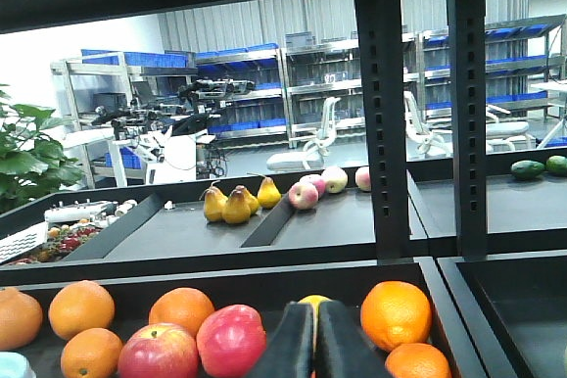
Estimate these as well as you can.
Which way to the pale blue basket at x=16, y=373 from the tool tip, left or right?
left
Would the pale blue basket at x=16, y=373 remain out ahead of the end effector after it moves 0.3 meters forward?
No
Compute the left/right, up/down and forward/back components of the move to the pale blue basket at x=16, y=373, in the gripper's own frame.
Left: 0.245 meters, down: 0.198 meters and forward: 0.235 meters
